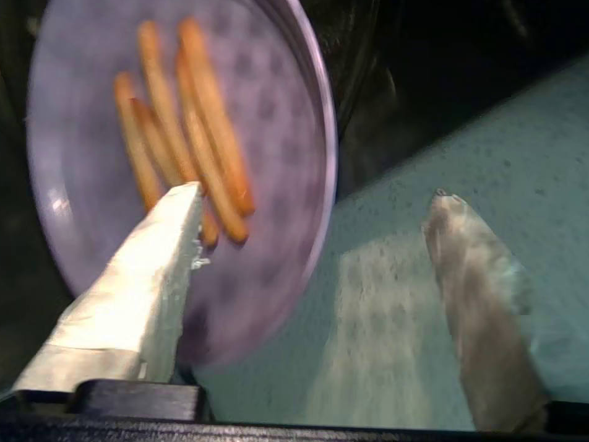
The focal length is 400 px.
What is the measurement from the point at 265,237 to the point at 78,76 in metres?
0.15

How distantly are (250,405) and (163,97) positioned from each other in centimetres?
20.4

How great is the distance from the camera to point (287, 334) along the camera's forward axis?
24.5 centimetres

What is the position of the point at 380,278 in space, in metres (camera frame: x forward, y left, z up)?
(0.212, -0.045, -0.030)

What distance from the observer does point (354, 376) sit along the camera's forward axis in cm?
22.6

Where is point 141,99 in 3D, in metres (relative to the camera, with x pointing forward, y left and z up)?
(0.230, 0.090, 0.071)

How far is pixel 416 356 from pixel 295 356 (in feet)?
0.24

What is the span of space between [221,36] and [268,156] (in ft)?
0.23

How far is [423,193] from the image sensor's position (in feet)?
0.70

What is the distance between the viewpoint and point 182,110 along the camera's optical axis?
0.22 m

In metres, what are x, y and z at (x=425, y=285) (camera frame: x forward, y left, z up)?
(0.203, -0.065, -0.032)

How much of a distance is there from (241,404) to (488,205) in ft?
0.66

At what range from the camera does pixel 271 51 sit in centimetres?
19.0

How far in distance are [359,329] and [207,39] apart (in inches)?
6.95

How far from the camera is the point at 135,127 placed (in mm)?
225

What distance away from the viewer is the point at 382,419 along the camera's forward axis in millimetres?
222

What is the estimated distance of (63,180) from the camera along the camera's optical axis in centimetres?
23.7

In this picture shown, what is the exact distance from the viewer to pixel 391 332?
211mm
